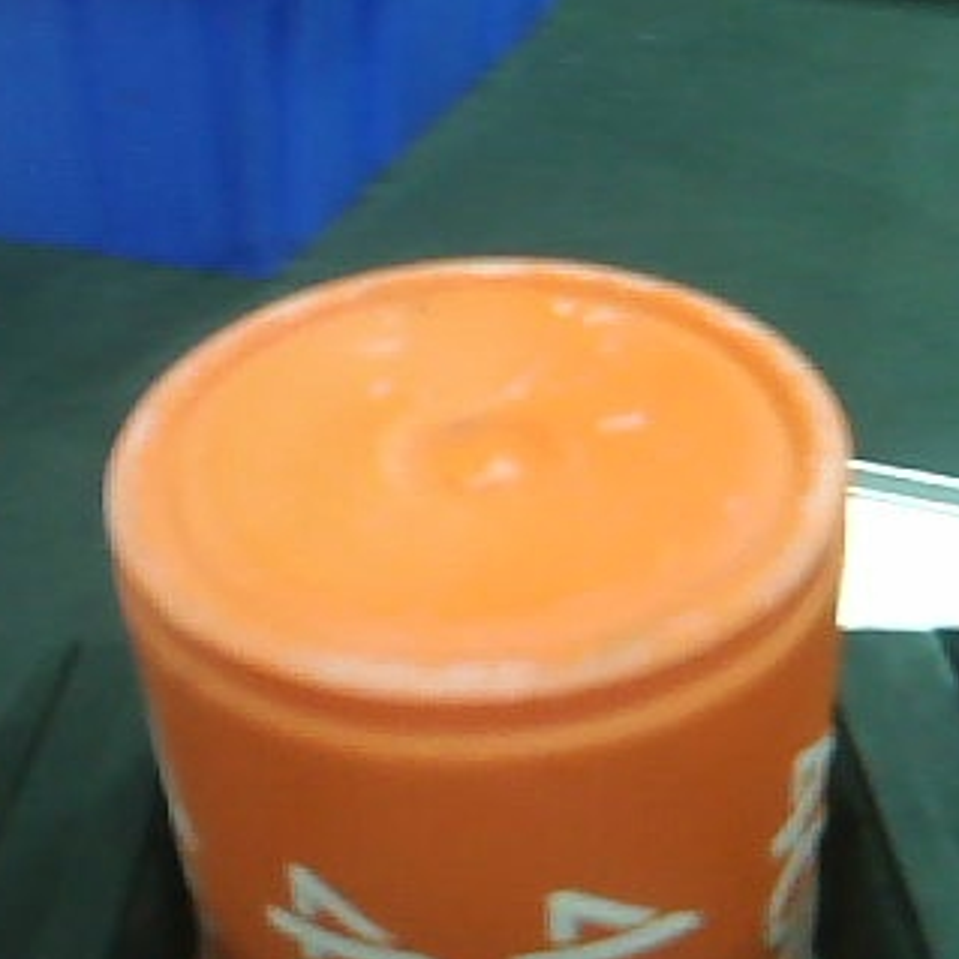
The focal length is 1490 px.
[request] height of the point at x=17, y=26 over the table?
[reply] approx. 0.129 m
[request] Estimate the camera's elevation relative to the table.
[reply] approx. 0.334 m
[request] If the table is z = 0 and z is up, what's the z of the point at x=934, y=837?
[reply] approx. 0.265 m
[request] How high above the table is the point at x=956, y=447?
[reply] approx. 0.000 m
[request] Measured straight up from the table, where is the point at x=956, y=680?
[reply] approx. 0.265 m
